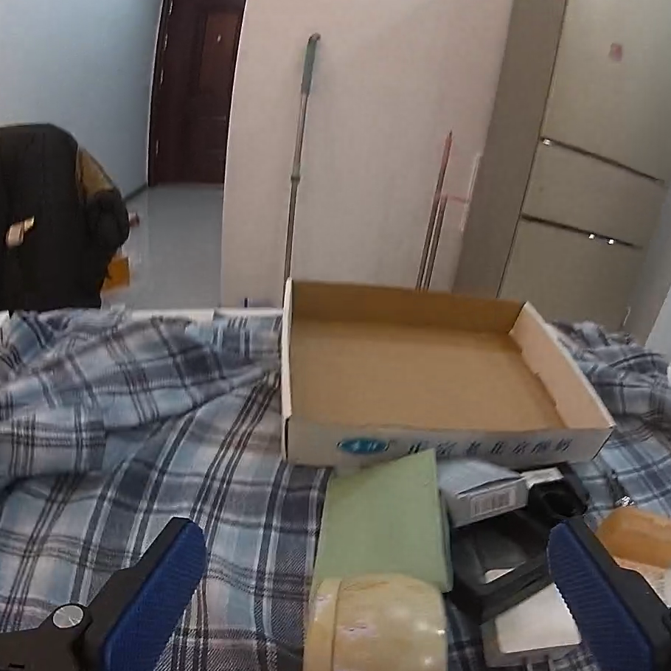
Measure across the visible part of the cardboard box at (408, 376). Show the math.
Physical size ~ 25.2 cm
Opposite edges: (282, 372), (589, 384)
Apparent size = sqrt((589 - 282)**2 + (384 - 372)**2) = 307 px
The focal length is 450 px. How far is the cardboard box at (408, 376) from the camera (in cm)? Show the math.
Depth = focal length * physical size / apparent size = 450 * 25.2 / 307 = 36.9 cm
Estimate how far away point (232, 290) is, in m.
1.765
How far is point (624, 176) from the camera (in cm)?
115.4
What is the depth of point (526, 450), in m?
0.306
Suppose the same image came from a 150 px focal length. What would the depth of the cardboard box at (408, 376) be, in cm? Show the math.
Depth = focal length * physical size / apparent size = 150 * 25.2 / 307 = 12.3 cm
